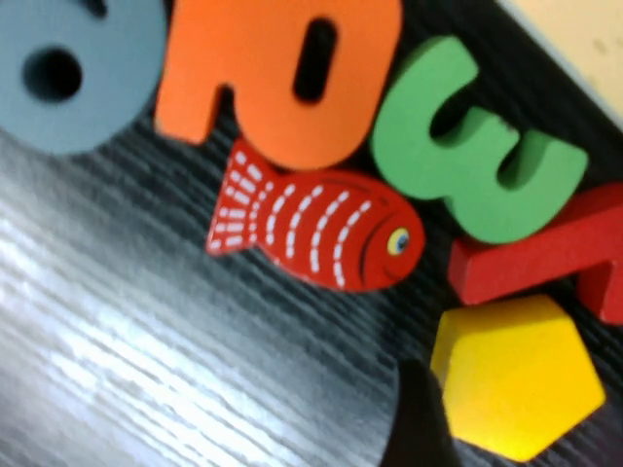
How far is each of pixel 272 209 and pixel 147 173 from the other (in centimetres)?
2.7

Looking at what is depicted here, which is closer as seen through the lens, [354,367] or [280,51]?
[280,51]

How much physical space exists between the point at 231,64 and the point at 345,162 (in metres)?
0.03

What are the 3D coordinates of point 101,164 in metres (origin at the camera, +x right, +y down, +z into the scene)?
(-0.040, -0.015, 0.116)

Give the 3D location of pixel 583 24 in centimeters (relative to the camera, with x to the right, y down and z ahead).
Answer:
(5.0, -3.9, 10.6)

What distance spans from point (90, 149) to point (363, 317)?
66 mm

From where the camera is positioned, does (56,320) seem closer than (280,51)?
No

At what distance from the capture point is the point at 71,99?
0.335 ft

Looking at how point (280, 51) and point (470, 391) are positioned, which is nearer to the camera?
point (280, 51)

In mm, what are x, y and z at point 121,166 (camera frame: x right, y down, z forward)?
(-36, -15, 116)

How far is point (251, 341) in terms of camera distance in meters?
0.13

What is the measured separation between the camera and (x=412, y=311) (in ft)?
0.42

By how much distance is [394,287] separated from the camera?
12.7 cm

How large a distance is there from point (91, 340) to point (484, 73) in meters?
0.10

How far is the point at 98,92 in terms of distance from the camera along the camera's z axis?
0.333ft

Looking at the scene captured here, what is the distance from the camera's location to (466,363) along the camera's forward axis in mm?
121

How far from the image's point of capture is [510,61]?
0.360 ft

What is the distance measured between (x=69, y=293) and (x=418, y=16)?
0.293 feet

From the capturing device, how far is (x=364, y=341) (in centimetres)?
13.2

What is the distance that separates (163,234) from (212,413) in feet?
0.15

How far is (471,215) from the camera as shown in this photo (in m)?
0.11
